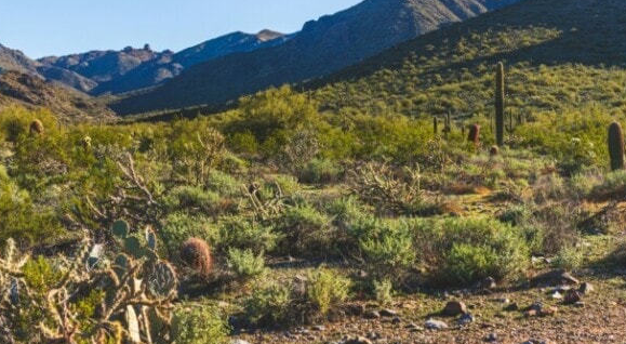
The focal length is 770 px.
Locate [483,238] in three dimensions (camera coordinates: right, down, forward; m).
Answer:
(2.03, 0.79, 9.19)

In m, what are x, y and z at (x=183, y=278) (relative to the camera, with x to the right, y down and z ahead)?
(-1.38, 1.13, 8.24)

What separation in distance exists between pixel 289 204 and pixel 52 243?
3.55 m

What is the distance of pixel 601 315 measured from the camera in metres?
7.37

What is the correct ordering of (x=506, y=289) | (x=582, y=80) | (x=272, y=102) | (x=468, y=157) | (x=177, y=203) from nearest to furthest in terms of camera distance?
1. (x=506, y=289)
2. (x=177, y=203)
3. (x=468, y=157)
4. (x=272, y=102)
5. (x=582, y=80)

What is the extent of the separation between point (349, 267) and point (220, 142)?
6.39 meters

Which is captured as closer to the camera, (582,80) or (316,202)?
(316,202)

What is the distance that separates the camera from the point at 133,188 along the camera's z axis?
11.4m

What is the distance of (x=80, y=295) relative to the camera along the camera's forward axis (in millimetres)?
6435

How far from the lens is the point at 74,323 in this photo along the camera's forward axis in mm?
4579

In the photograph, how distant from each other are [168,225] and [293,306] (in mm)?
2996

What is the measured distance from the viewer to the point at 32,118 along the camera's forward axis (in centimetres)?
3075

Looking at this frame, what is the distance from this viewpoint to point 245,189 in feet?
37.8

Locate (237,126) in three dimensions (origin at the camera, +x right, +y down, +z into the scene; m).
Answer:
(-2.67, -1.63, 27.00)

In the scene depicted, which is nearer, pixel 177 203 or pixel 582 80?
pixel 177 203

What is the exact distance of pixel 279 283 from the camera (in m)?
8.09

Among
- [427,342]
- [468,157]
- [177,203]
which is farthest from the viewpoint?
[468,157]

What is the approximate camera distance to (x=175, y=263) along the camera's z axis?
8.67m

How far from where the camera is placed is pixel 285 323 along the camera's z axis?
720 centimetres

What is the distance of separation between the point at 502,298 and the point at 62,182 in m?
8.60

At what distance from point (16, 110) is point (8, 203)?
23.6 m

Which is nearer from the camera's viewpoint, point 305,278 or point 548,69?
point 305,278

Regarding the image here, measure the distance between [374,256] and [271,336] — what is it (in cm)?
202
